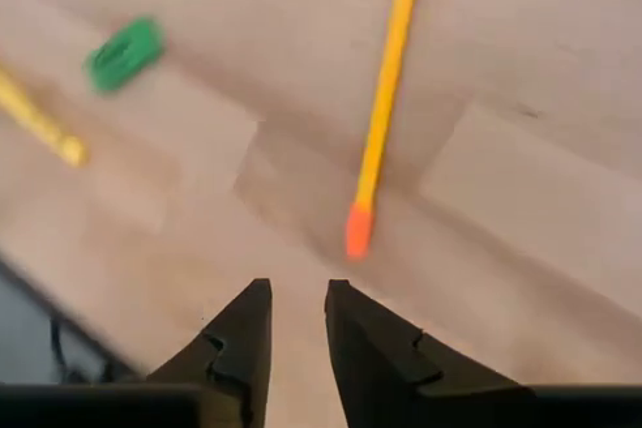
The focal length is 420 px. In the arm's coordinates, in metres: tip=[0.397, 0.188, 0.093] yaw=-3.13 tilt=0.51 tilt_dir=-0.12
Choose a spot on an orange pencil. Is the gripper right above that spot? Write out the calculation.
Orange pencil: pixel (382, 116)
Where the gripper would land: (388, 211)
Error right in the picture: about -0.005 m
Error up in the picture: about 0.041 m
Picture right, in the arm's axes = (cos(yaw), sin(yaw)) = (cos(-3.13), sin(-3.13)) = (-1.000, -0.012)
Picture up, in the arm's axes = (-sin(yaw), cos(yaw)) = (0.012, -1.000)
Move = error right * picture right + error up * picture up = -0.005 * (-1.000, -0.012) + 0.041 * (0.012, -1.000) = (0.005, -0.041) m
Target = tip + move = (0.397, 0.188) + (0.005, -0.041) = (0.402, 0.147) m
Length of the move = sqrt(0.005^2 + (-0.041)^2) = 0.041 m
Lined up (within 0.02 m)? 0.041 >= 0.02, so no
